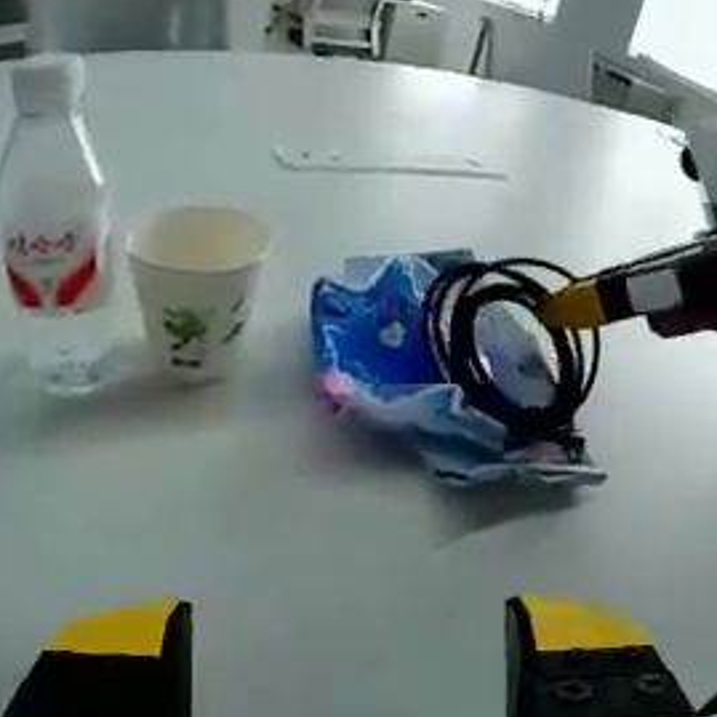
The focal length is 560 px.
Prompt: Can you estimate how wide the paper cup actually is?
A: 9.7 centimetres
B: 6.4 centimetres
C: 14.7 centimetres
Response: B

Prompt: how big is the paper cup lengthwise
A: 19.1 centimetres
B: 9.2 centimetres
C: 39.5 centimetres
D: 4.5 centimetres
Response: B

